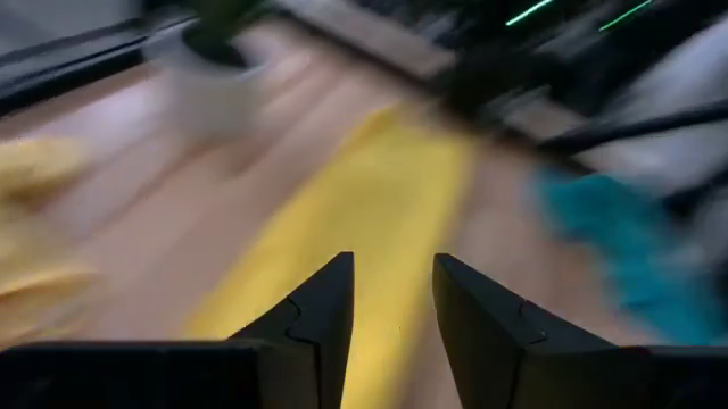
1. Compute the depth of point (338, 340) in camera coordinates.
About 7.5 centimeters.
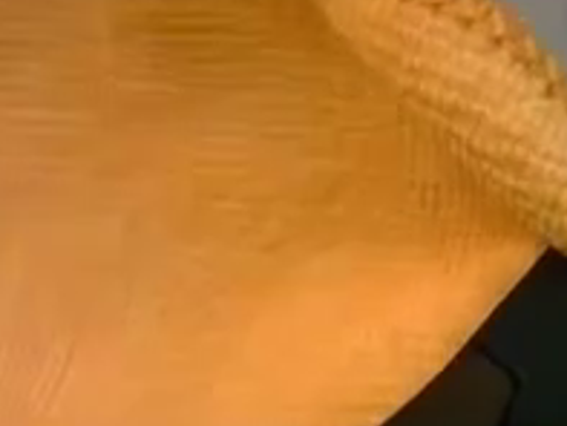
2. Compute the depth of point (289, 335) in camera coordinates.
About 15.7 centimeters.
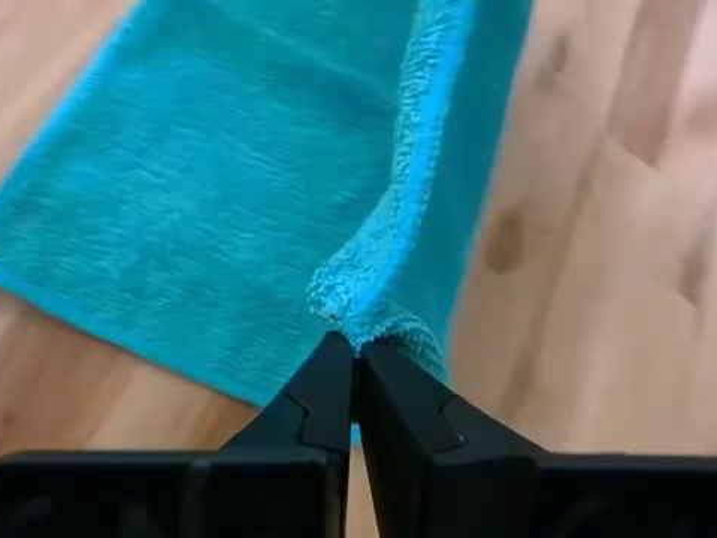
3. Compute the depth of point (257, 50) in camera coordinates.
About 20.9 centimeters.
